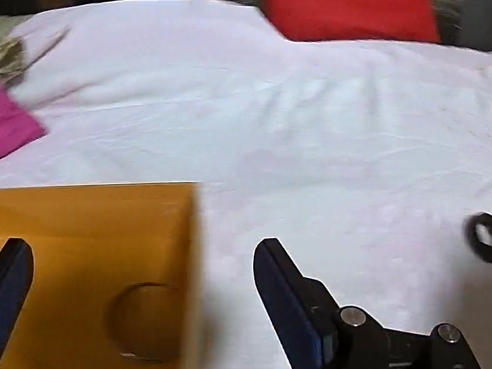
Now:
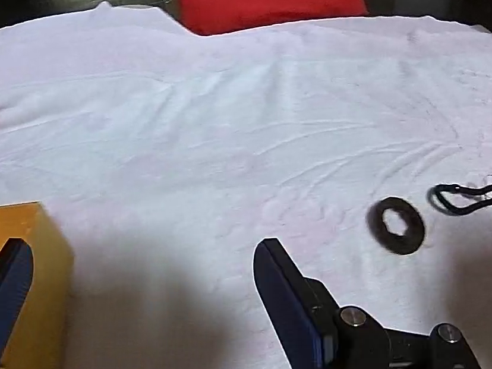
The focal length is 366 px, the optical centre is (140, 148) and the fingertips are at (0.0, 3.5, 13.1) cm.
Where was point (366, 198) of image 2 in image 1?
[461, 211]
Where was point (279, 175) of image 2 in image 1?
[391, 183]
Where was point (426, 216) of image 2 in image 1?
out of view
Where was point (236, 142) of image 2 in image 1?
[349, 147]
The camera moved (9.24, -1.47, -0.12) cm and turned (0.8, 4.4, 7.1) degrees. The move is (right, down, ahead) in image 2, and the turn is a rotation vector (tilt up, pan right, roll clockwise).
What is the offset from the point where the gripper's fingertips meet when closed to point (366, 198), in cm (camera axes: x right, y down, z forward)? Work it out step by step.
Same point in image 1: (461, 211)
Lens distortion: too large to triangulate
Estimated depth ≈ 24.9 cm
Right of the camera ≈ 18.0 cm
Down from the camera ≈ 4.0 cm
From the fingertips = (right, down, depth) − fingertips = (18.0, 4.0, 24.9) − (0.0, 3.5, 13.1) = (18.0, 0.5, 11.8) cm
Between the fingers? no
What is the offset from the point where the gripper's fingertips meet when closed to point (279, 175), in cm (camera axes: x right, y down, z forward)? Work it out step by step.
Same point in image 1: (391, 183)
Lens distortion: too large to triangulate
Estimated depth ≈ 29.8 cm
Right of the camera ≈ 11.9 cm
Down from the camera ≈ 2.3 cm
From the fingertips = (right, down, depth) − fingertips = (11.9, 2.3, 29.8) − (0.0, 3.5, 13.1) = (11.9, -1.2, 16.7) cm
Between the fingers? no
